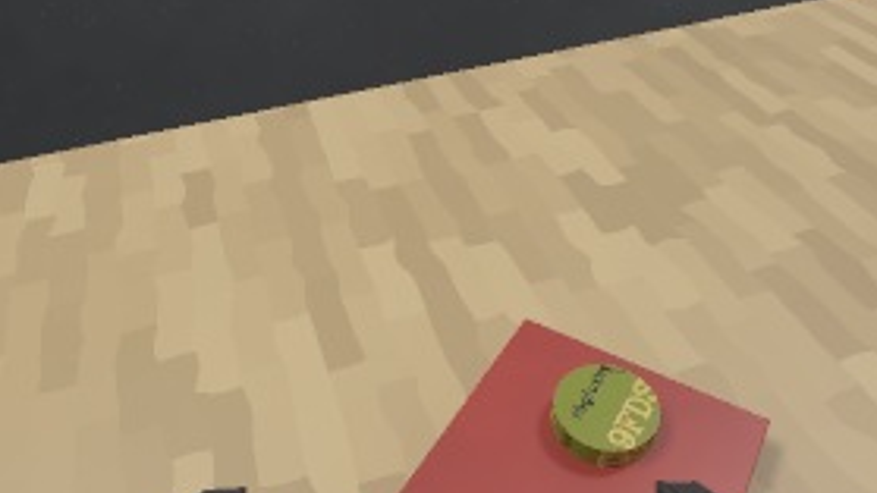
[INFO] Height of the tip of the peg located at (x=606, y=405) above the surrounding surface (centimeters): 1.0
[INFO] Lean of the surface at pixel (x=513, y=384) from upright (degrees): 90
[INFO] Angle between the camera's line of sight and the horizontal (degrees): 41
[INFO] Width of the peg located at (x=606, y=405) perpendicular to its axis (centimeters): 3.6
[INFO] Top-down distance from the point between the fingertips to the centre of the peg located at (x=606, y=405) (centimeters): 8.3
